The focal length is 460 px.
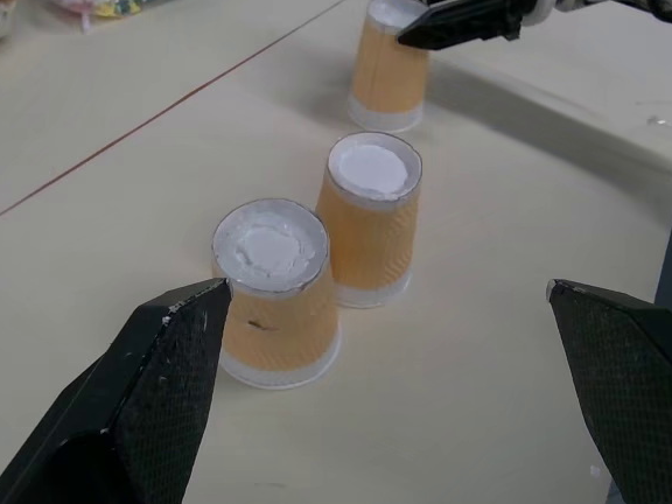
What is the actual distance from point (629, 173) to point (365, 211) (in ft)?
0.949

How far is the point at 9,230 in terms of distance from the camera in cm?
29.8

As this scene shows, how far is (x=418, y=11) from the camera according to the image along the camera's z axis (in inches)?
13.29

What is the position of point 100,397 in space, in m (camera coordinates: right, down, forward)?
(-0.031, 0.019, 0.061)

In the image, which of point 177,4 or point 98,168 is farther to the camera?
point 177,4

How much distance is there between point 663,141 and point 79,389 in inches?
20.20

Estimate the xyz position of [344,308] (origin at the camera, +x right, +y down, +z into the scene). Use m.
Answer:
(0.006, 0.035, 0.287)

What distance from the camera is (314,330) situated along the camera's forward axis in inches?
8.99

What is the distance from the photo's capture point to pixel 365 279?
0.889 ft

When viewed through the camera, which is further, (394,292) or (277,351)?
(394,292)

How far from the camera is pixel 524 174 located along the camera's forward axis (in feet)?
1.234

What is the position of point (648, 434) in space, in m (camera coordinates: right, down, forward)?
(0.048, 0.028, 0.068)

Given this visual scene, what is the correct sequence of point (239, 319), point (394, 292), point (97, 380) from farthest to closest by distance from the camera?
point (394, 292)
point (239, 319)
point (97, 380)

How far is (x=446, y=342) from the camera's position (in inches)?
10.98

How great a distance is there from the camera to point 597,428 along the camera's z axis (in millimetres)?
82

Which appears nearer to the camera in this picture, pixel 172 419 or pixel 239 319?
pixel 172 419

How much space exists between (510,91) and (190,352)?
447 millimetres

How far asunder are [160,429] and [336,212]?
0.184 metres

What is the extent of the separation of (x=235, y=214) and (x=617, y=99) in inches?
17.12

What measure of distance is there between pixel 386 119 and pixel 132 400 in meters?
0.349

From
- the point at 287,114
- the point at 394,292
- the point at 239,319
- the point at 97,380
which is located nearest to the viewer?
the point at 97,380

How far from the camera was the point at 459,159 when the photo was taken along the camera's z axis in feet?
1.244

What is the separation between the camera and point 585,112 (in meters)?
0.438
